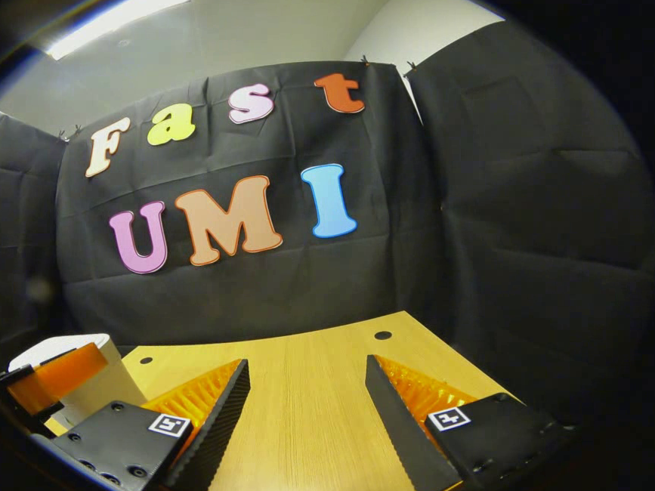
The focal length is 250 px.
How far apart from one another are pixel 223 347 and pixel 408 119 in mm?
1295

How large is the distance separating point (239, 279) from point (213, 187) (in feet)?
1.30

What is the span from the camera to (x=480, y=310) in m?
0.83

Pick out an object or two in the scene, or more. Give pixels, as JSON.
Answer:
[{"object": "garbage bin", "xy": [84, 388]}, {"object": "ceiling light", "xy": [122, 14]}]

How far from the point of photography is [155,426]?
48 mm

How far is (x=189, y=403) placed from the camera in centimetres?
7.7

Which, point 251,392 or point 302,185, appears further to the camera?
point 302,185

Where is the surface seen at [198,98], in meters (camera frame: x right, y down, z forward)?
(-0.517, -0.758, 0.797)

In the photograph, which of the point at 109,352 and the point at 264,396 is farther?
the point at 264,396

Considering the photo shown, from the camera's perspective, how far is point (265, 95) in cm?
88.5

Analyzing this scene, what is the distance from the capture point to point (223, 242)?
0.82m

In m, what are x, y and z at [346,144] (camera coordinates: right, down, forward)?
(0.086, -0.460, 0.926)

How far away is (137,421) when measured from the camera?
47mm

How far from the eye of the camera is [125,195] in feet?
2.48

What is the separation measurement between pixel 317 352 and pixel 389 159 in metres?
0.84

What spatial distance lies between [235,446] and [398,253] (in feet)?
2.83

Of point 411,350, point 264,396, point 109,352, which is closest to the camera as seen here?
point 109,352

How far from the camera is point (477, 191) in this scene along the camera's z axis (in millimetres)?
788
